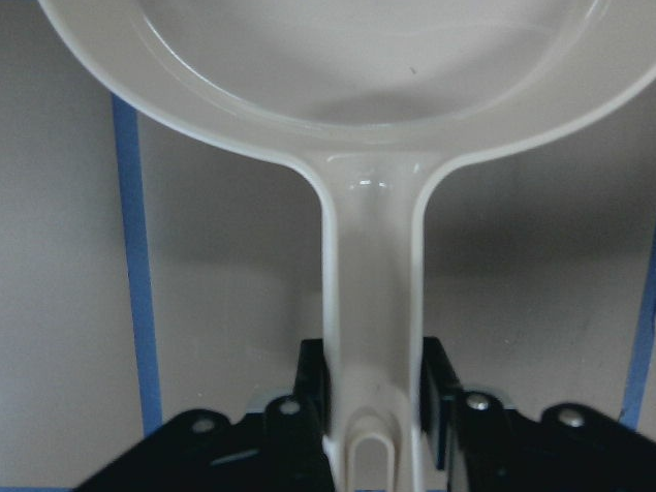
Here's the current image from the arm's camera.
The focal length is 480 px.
**Question:** Looking at this photo, what's the depth of pixel [154, 18]? I need it in centimeters.
**Answer:** 18.3 centimeters

**Question:** Which sits in front relative to the camera, pixel [485, 378] or pixel [543, 97]?
**Answer:** pixel [543, 97]

**Question:** Depth to pixel [26, 377], please. I need it in centimeters.
**Answer:** 23.5 centimeters

